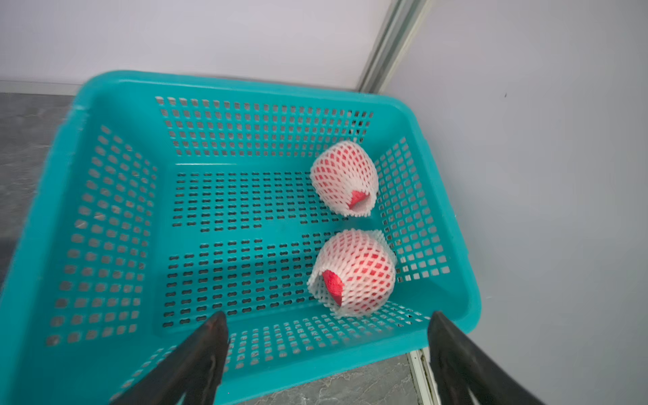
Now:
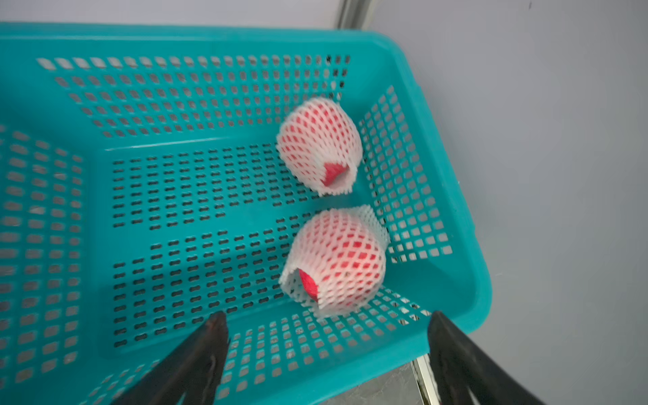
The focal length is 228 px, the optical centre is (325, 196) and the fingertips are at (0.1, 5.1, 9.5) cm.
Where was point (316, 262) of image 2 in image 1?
[342, 266]
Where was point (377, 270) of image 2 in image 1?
[389, 280]
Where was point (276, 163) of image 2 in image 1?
[305, 188]
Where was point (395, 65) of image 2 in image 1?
[407, 123]
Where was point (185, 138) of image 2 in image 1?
[234, 161]
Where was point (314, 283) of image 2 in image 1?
[340, 282]
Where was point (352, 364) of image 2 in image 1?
[356, 349]
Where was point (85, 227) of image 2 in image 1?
[153, 223]
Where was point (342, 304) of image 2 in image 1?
[359, 305]
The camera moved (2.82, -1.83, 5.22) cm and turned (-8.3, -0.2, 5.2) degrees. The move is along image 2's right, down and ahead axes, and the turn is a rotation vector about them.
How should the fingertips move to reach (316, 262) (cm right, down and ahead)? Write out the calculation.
In image 1: (342, 266)
Lens distortion: small
Corrected for the turn = (342, 266) rotated by (8.3, 0.2, -5.2) degrees = (347, 229)
Parallax in y = 229 - 262 = -33 px
Pixels from centre = 229 - 196 = 33 px
Depth = (focal length * move down - pixels from centre * move ahead) / parallax = (228 * (-1.83) - 33 * 5.22) / (-33) = (-417.24 - 172.26) / (-33) = -589.5 / (-33) = 17.9 cm
Right of the camera ≈ -0.7 cm
Down from the camera ≈ 4.8 cm
From the fingertips = (right, down, depth) - fingertips = (-0.7, 4.8, 17.9) - (0.1, 5.1, 9.5) = (-0.8, -0.3, 8.4) cm
Would the fingertips close on that exact spot? no
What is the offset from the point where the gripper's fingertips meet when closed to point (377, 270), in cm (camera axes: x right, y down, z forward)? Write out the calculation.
In image 1: (389, 280)
Lens distortion: small
Corrected for the turn = (389, 280) rotated by (8.3, 0.2, -5.2) degrees = (393, 238)
Parallax in y = 238 - 270 = -32 px
Pixels from centre = 238 - 196 = 42 px
Depth = (focal length * move down - pixels from centre * move ahead) / parallax = (228 * (-1.83) - 42 * 5.22) / (-32) = (-417.24 - 219.24) / (-32) = -636.48 / (-32) = 19.9 cm
Right of the camera ≈ 4.6 cm
Down from the camera ≈ 6.0 cm
From the fingertips = (right, down, depth) - fingertips = (4.6, 6.0, 19.9) - (0.1, 5.1, 9.5) = (4.5, 0.9, 10.4) cm
Would the fingertips close on that exact spot? no
